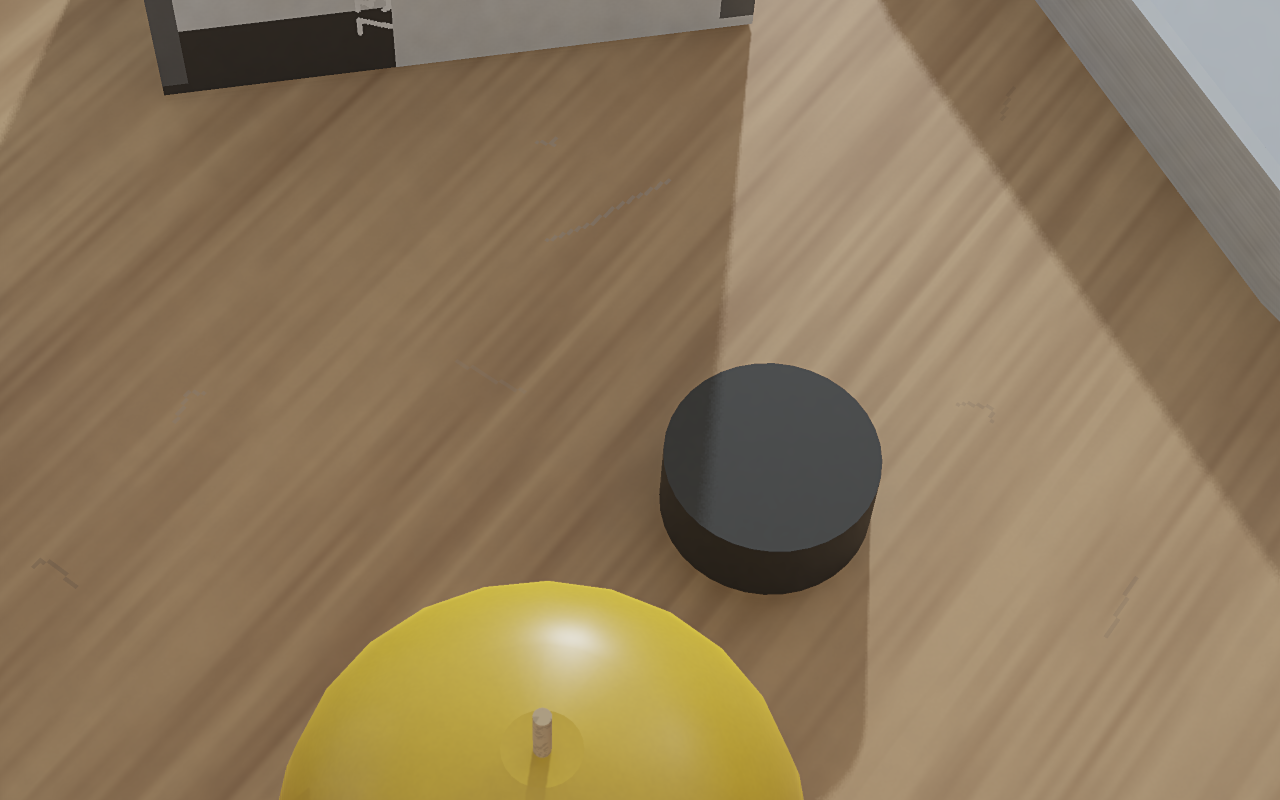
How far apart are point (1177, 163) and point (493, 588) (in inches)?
7.20

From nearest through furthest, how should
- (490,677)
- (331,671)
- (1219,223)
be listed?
(490,677) → (331,671) → (1219,223)

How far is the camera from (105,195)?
1.432 ft

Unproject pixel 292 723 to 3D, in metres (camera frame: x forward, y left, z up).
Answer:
(0.380, 0.057, -0.054)

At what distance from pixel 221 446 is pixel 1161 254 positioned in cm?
18.0

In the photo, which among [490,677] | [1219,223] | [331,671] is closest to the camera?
[490,677]

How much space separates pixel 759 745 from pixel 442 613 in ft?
0.159

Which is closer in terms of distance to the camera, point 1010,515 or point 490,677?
point 490,677

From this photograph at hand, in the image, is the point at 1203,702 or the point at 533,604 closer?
the point at 533,604

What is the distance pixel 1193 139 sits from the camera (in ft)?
1.424

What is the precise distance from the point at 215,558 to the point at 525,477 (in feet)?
0.183

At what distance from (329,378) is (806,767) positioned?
112mm

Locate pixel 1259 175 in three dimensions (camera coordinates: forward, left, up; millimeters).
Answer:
(418, -113, 41)

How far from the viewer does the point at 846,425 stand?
0.396m

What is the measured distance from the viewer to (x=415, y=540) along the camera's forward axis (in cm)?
39.9

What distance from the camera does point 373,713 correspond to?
31.2 cm

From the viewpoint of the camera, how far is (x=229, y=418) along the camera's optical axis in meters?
0.411

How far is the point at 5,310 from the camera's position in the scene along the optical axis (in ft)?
1.383

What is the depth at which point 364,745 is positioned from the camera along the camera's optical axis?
0.309 meters

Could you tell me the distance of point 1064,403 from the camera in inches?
16.51

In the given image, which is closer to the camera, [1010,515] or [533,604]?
[533,604]

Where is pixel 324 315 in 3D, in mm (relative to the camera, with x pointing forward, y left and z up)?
(424, 58, 16)

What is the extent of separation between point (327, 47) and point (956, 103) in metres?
0.124
